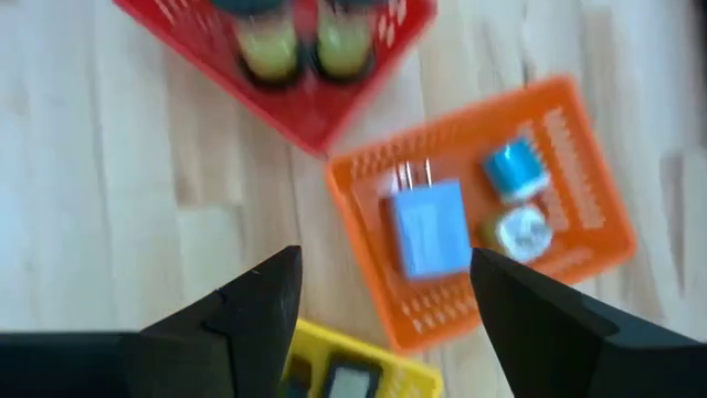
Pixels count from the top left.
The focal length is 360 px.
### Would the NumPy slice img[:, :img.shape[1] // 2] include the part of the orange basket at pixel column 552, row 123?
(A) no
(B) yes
A

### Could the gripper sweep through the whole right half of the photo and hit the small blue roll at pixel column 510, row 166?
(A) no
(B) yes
B

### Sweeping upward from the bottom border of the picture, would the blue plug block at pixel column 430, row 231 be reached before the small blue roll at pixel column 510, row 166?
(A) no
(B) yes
B

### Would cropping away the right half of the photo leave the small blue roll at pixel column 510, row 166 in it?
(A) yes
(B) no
B

